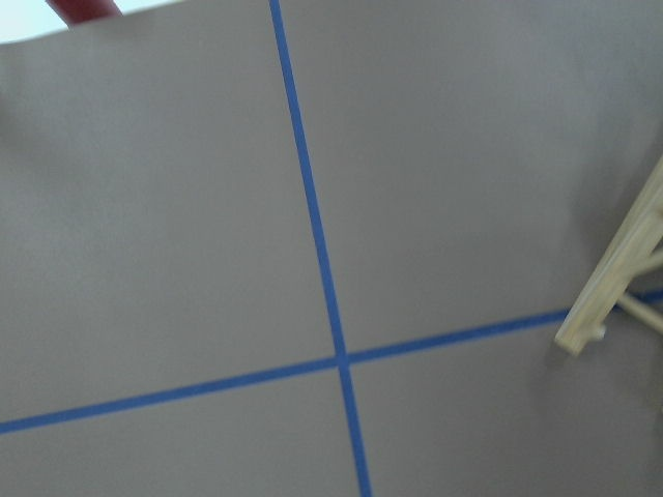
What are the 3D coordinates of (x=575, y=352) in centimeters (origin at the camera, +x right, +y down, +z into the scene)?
(20.3, 8.4, 40.1)

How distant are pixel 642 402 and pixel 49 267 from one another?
1.762 ft

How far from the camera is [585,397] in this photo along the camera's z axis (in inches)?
15.53

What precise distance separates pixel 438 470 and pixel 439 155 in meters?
0.274

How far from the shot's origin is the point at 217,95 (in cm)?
47.9

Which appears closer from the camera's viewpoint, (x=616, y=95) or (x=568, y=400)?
(x=568, y=400)

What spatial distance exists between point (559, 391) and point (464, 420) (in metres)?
0.082

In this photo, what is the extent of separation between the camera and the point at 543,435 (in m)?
0.391

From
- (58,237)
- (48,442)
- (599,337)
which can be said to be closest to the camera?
(599,337)

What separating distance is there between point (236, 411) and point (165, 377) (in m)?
0.072

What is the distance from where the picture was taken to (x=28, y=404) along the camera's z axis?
0.432 m

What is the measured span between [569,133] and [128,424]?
47.5 centimetres

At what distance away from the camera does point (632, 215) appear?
0.409 meters

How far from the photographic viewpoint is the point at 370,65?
1.554ft

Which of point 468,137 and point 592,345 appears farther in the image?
point 468,137

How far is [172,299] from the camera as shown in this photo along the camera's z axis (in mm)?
441

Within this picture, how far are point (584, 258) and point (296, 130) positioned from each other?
285mm

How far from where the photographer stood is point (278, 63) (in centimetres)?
48.2

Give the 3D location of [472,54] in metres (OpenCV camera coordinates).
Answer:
(0.137, -0.191, 0.468)

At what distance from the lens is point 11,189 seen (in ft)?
1.563

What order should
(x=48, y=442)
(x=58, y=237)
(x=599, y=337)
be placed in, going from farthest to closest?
(x=58, y=237) → (x=48, y=442) → (x=599, y=337)

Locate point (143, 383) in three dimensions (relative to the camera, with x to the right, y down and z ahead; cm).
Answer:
(-16.7, 11.7, 42.8)
